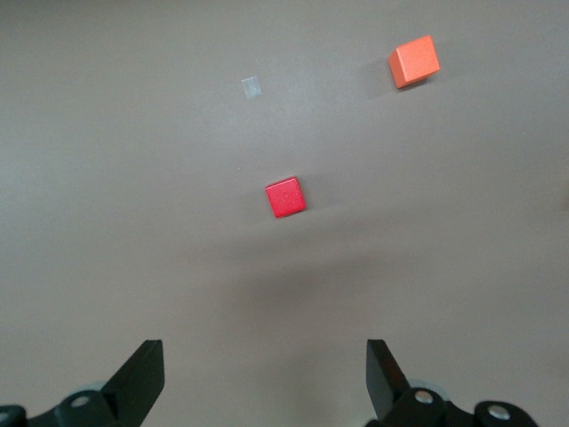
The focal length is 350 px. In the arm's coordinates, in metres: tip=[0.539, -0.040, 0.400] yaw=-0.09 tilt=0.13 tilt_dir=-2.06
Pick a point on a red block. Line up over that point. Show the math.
Red block: pixel (285, 196)
Spot straight below the gripper: (292, 209)
Gap right in the picture ≈ -0.010 m
Gap up in the picture ≈ 0.021 m
Picture right, in the arm's axes = (cos(yaw), sin(yaw)) = (cos(-0.09), sin(-0.09)) = (0.996, -0.090)
Picture up, in the arm's axes = (-sin(yaw), cos(yaw)) = (0.090, 0.996)
Move = gap right × picture right + gap up × picture up = -0.010 × (0.996, -0.090) + 0.021 × (0.090, 0.996) = (-0.008, 0.022) m
Goal = tip + move = (0.539, -0.040) + (-0.008, 0.022) = (0.531, -0.018) m
Length of the move = √((-0.008)² + 0.022²) = 0.023 m
Lined up already (within 0.02 m)? 0.023 ≥ 0.02, so no
